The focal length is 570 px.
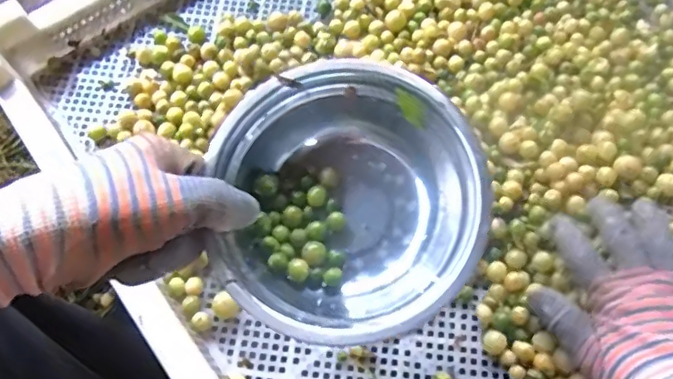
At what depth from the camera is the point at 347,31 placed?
544 mm

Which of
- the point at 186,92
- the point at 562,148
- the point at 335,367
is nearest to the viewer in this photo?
the point at 335,367

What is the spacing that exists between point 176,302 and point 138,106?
18.6 centimetres

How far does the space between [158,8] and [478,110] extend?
1.095ft

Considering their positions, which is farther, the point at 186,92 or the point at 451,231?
the point at 186,92

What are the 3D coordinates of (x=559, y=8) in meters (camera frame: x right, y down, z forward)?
(0.211, -0.171, 0.543)

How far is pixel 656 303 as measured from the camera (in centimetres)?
36.5

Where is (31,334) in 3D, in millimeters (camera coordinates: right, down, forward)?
(-181, 86, 336)

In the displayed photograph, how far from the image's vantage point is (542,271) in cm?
43.3

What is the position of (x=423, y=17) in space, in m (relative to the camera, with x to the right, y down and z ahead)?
(0.083, -0.164, 0.548)

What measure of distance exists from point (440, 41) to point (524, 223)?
19.3cm

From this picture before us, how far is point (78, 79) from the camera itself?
21.14 inches

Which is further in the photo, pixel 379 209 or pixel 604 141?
pixel 604 141

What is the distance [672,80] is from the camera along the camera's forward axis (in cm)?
50.6

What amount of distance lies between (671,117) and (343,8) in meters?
0.31

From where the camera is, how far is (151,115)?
1.659 feet

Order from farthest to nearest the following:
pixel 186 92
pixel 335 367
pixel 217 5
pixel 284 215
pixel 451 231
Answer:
1. pixel 217 5
2. pixel 186 92
3. pixel 335 367
4. pixel 284 215
5. pixel 451 231

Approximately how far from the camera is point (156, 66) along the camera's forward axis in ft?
1.75

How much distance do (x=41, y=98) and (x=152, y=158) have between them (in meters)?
0.31

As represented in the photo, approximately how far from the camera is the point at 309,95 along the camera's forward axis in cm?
32.4

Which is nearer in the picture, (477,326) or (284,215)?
(284,215)

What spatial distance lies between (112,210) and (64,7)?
14.62 inches

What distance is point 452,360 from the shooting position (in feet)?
1.37
